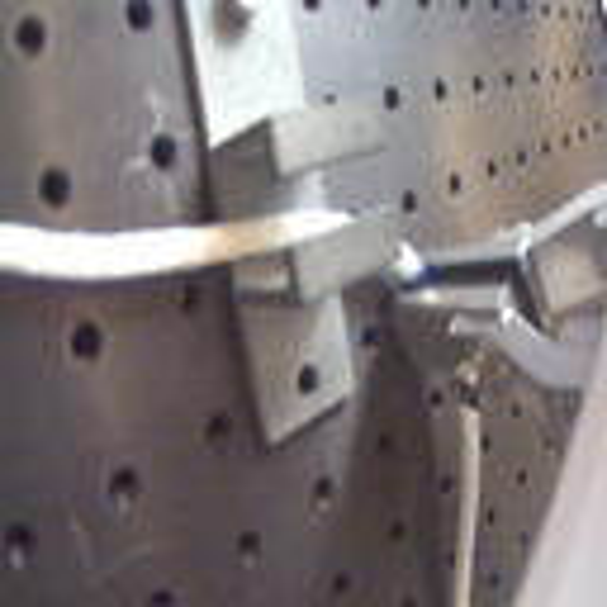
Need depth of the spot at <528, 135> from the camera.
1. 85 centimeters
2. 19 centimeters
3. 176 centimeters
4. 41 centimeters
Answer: 2
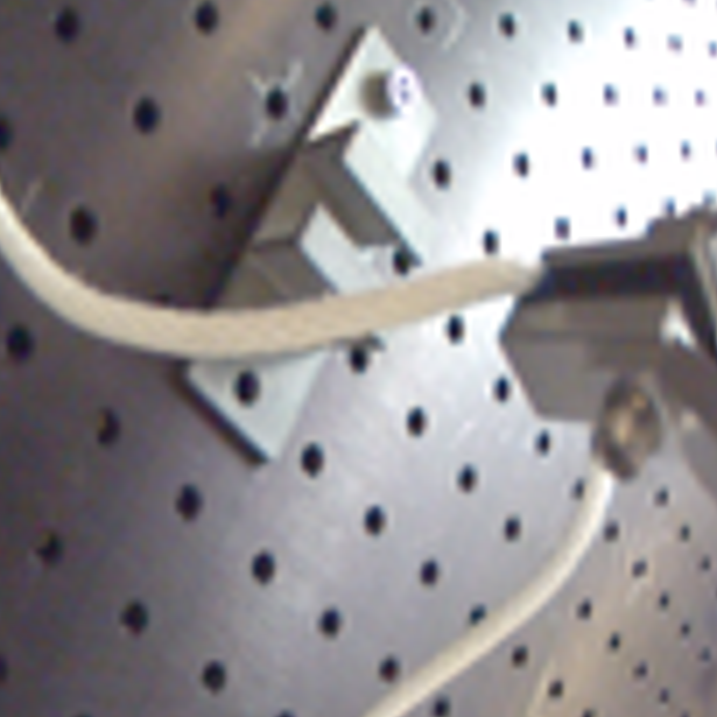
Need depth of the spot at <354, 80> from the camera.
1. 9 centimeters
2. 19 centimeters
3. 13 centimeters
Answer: 2
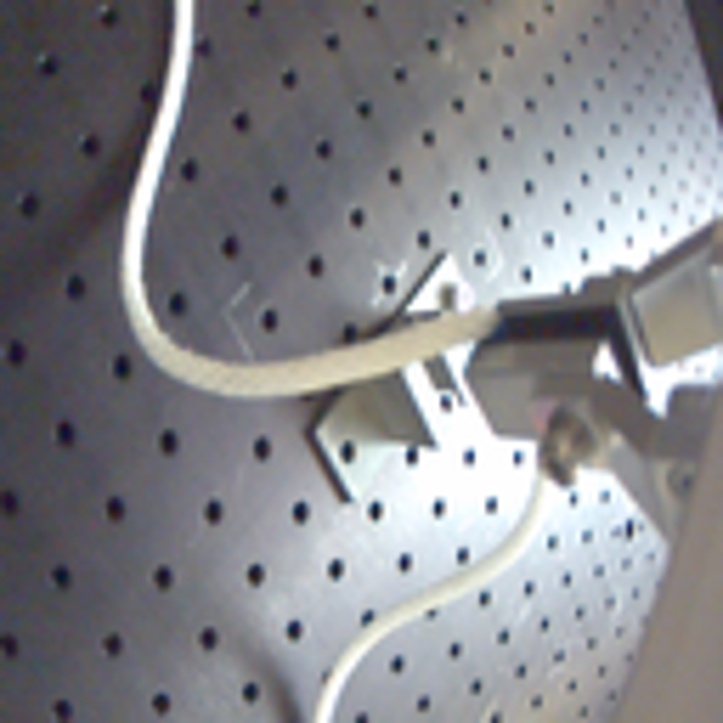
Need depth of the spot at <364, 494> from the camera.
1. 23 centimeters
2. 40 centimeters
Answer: 1
